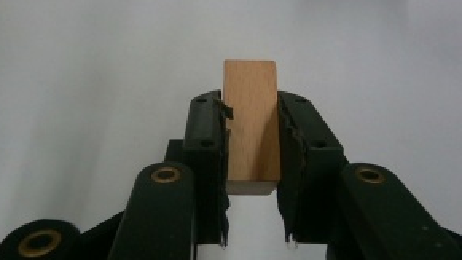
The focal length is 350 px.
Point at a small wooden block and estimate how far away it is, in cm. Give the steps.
Position in the image: (249, 117)
Endpoints: (227, 127), (277, 125)
Apparent span = sqrt((277 - 227)^2 + (127 - 125)^2) = 50 px
Actual span ≈ 1.2 cm
Distance = focal length * actual span / apparent span = 350 * 1.2 / 50 = 8.4 cm
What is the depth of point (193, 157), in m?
0.072
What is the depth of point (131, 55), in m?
0.195
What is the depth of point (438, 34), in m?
0.203
